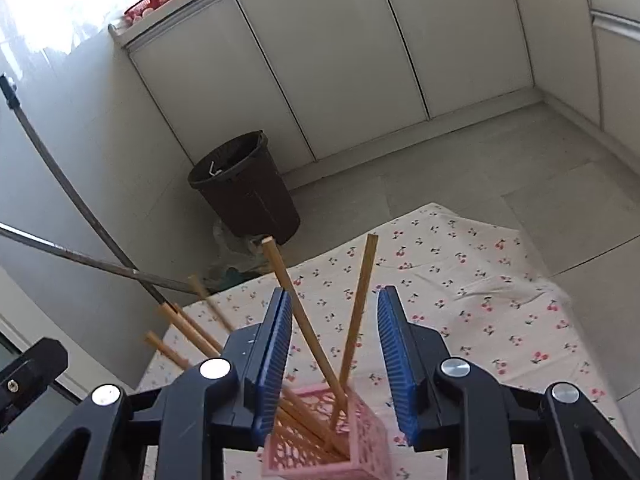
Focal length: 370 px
- Which side is the dark waste bin at (239,179) on compared to the pink holder at (368,467) in the image, right or left?
A. left
B. right
- A
- Using the pink holder at (368,467) as the anchor, which vertical direction in the image is the dark waste bin at (239,179)? Pick up or down.
A. down
B. up
- B
- Is the dark waste bin at (239,179) positioned nearer to the camera than the pink holder at (368,467), or farther away from it? Pick closer or farther.
A. closer
B. farther
- B
